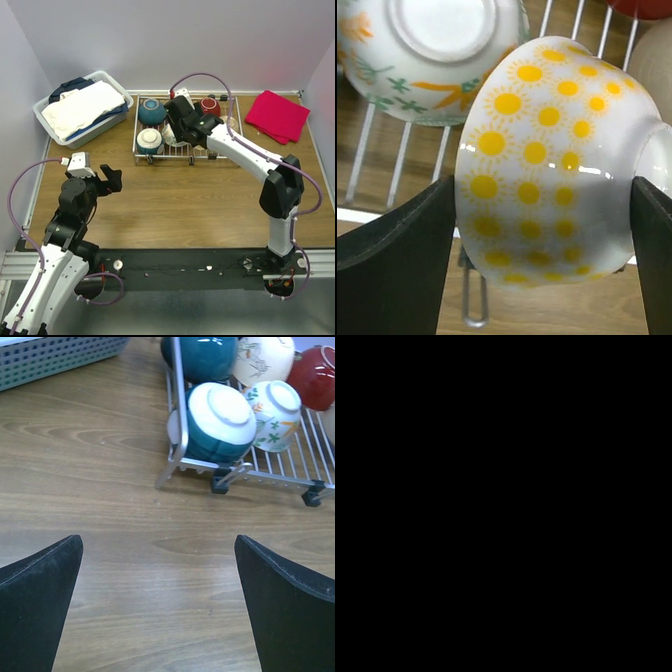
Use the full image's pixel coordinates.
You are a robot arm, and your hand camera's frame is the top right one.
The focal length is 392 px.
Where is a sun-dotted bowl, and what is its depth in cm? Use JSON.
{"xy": [547, 143], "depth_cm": 13.5}
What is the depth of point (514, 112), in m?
0.138
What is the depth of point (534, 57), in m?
0.153
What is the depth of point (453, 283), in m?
0.302
